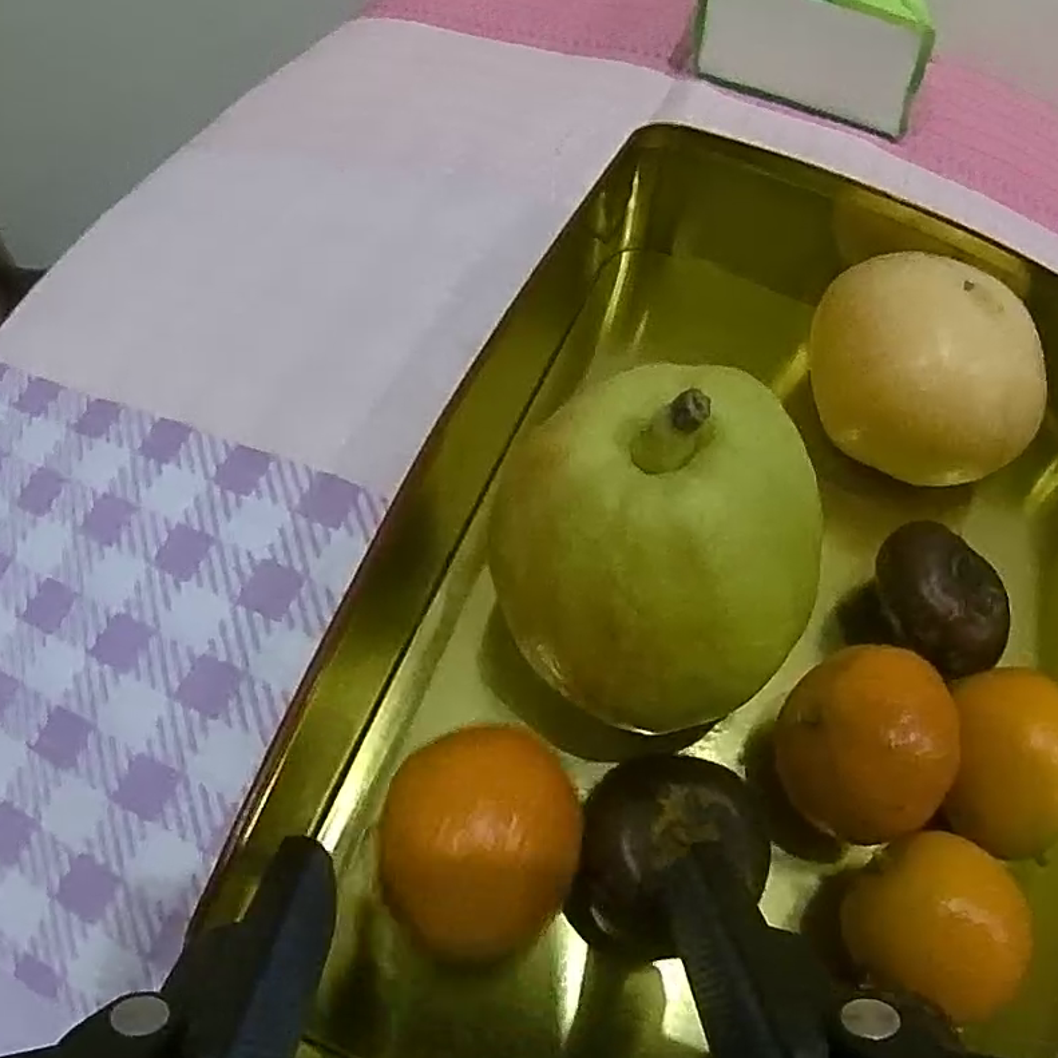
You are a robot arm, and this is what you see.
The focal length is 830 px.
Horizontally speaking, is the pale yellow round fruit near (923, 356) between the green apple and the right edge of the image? yes
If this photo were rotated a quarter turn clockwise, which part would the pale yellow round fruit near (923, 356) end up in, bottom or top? bottom
